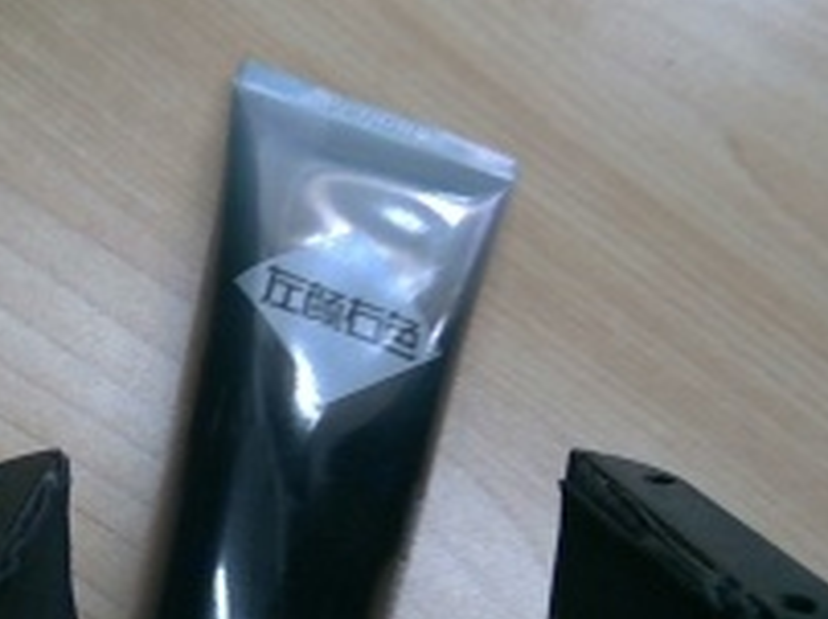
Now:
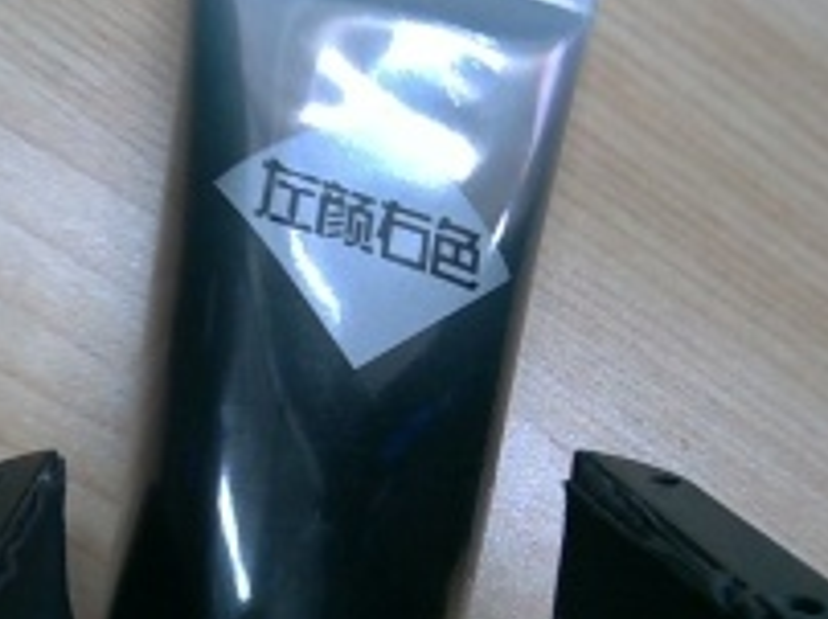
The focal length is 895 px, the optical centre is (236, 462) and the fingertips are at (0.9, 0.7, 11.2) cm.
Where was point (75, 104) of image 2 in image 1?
[140, 224]
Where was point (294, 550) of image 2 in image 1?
[268, 552]
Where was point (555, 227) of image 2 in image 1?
[483, 326]
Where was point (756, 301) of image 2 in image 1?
[637, 389]
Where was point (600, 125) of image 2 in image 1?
[521, 257]
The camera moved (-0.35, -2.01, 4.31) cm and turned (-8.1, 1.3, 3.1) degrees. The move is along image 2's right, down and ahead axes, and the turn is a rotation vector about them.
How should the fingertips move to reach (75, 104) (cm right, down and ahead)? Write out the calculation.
Match in image 1: (140, 224)
Lens distortion: small
Corrected for the turn = (140, 224) rotated by (8.1, -1.3, -3.1) degrees = (97, 88)
Shift in x = 97 - 75 = 22 px
Pixels from centre = 97 - 236 = -139 px
Depth = (focal length * move right - pixels from centre * move ahead) / shift = (895 * (-0.35) - (-139) * 4.31) / 22 = (-313.25 - (-599.09)) / 22 = 285.84 / 22 = 13.0 cm
Right of the camera = (x - centre x) * depth / focal length = (75 - 236) * 13.0 / 895 = -2.3 cm
Down from the camera = (y - centre y) * depth / focal length = (104 - 462) * 13.0 / 895 = -5.2 cm
From the fingertips = (right, down, depth) - fingertips = (-2.3, -5.2, 13.0) - (0.9, 0.7, 11.2) = (-3.2, -5.9, 1.8) cm
Would closing now pinch that exact spot? no
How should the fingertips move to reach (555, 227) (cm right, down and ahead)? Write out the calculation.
Match in image 1: (483, 326)
Lens distortion: small
Corrected for the turn = (483, 326) rotated by (8.1, -1.3, -3.1) degrees = (458, 181)
Shift in x = 458 - 555 = -97 px
Pixels from centre = 458 - 236 = 222 px
Depth = (focal length * move right - pixels from centre * move ahead) / shift = (895 * (-0.35) - 222 * 4.31) / (-97) = (-313.25 - 956.82) / (-97) = -1270.07 / (-97) = 13.1 cm
Right of the camera = (x - centre x) * depth / focal length = (555 - 236) * 13.1 / 895 = 4.7 cm
Down from the camera = (y - centre y) * depth / focal length = (227 - 462) * 13.1 / 895 = -3.4 cm
From the fingertips = (right, down, depth) - fingertips = (4.7, -3.4, 13.1) - (0.9, 0.7, 11.2) = (3.8, -4.1, 1.9) cm
Would closing now pinch that exact spot? no
